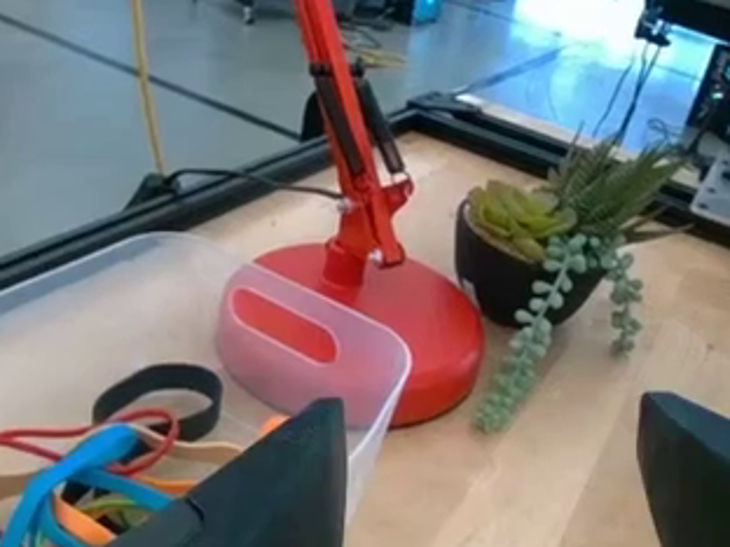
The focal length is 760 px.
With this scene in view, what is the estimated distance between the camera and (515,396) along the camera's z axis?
0.408 m

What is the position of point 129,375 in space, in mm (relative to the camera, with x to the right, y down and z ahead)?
(-116, 51, 385)

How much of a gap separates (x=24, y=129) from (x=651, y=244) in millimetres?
2518

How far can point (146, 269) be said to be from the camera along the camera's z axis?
0.467 meters

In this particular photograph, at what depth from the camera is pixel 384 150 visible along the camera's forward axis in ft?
1.359

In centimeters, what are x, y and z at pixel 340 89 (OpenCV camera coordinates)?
(-1.3, -9.9, 41.3)

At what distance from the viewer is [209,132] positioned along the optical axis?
298.0 centimetres

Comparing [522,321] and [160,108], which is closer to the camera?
[522,321]

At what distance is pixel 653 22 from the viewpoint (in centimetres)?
124.5

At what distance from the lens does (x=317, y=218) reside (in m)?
0.572

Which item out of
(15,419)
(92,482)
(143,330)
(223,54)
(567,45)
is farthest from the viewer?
(567,45)

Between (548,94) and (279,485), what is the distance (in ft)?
12.538

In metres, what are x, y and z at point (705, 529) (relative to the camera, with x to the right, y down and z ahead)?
(0.038, 0.029, 0.082)

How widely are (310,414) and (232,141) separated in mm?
2918

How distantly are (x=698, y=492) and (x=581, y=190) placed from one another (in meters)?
0.402

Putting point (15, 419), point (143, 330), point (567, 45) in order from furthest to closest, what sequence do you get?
point (567, 45) → point (143, 330) → point (15, 419)

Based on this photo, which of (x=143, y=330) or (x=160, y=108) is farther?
(x=160, y=108)

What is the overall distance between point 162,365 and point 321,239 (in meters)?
0.196

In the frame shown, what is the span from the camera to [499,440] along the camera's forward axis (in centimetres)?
38.8

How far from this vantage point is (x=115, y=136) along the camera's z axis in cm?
275.7

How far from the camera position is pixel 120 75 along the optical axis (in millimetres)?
3295

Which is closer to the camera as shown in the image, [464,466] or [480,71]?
[464,466]

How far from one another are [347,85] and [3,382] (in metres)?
0.228
